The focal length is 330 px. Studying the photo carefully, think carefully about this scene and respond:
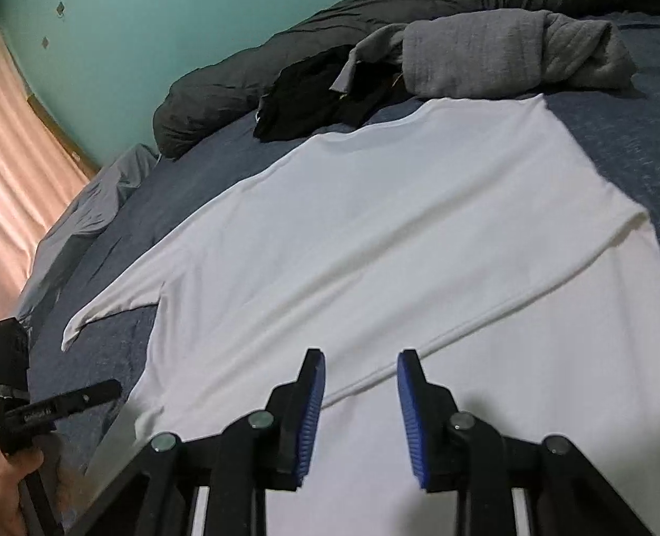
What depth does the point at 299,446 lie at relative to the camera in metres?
0.08

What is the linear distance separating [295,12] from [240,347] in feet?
3.69

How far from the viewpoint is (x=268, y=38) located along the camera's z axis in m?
0.96

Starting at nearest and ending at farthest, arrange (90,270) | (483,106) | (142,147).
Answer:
(483,106), (90,270), (142,147)

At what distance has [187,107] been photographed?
0.93 m

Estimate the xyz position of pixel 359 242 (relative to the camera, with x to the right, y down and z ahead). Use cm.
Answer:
(2.6, -2.2, 28.0)

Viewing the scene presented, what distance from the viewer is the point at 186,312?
348mm

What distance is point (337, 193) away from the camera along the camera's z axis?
1.186 feet

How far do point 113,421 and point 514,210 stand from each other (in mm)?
478

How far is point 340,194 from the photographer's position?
35.7 centimetres

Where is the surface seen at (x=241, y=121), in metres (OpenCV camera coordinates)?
(-0.278, -0.445, 0.894)

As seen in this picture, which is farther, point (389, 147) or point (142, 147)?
point (142, 147)

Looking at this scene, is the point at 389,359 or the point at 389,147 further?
the point at 389,147

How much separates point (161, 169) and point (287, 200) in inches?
39.18

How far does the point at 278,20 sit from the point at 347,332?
1161 millimetres

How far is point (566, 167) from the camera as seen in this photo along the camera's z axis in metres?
0.20

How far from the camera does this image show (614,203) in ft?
0.53

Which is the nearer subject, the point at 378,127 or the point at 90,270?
the point at 378,127

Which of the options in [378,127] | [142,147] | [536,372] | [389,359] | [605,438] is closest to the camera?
[605,438]

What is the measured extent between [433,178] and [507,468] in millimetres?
277

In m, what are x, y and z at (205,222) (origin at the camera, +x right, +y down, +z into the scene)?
(-0.199, -0.073, 0.487)

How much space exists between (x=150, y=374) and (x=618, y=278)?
432mm

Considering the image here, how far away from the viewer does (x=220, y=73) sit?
2.944 ft
